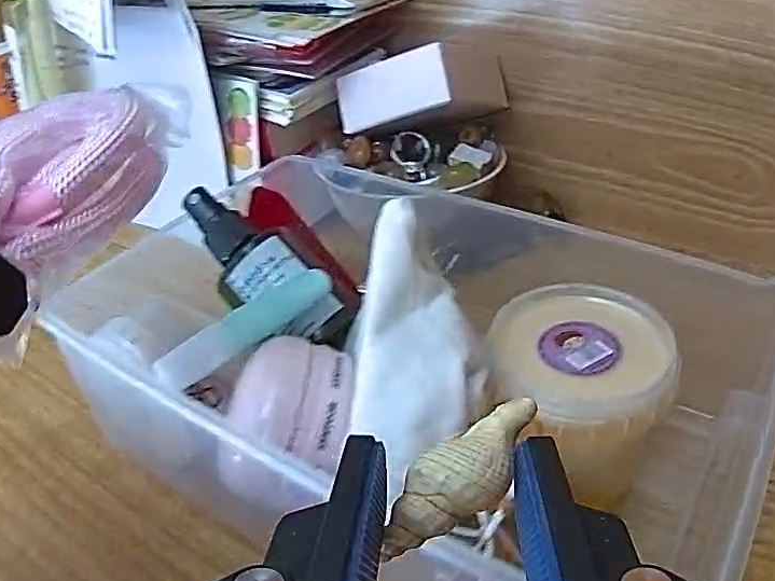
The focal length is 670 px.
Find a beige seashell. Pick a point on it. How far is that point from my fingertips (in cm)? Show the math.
Where the fingertips would meet: at (449, 479), depth ≈ 12.9 cm
Beige seashell: at (462, 475), depth ≈ 11.9 cm
Forward = object depth − fingertip depth = 11.9 − 12.9 = -1.0 cm
Right of the fingertips ≈ 0.2 cm
Down from the fingertips ≈ -0.4 cm
Distance = √(forward² + right² + down²) = √((-1.0)² + 0.2² + (-0.4)²) = 1.1 cm
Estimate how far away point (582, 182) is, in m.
0.403
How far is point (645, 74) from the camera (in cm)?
35.1
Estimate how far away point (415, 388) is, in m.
0.196
